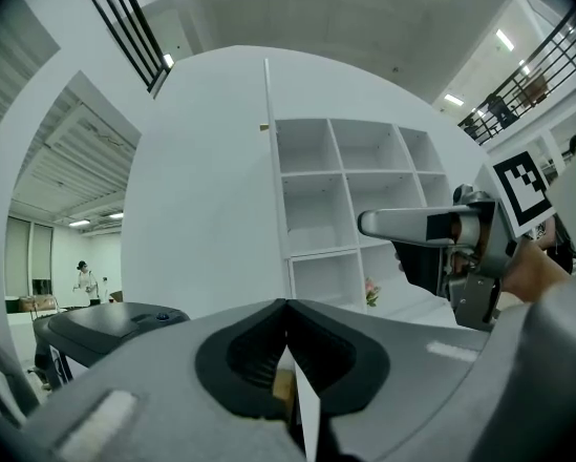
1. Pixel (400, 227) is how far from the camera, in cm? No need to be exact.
About 12 centimeters
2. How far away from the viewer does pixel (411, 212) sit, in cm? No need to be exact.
About 11 centimeters
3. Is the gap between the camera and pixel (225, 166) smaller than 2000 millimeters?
Yes
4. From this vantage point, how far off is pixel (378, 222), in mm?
About 134 millimeters
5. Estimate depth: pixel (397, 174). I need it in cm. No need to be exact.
About 67 centimeters
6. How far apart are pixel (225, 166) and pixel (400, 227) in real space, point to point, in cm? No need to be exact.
About 97 centimeters
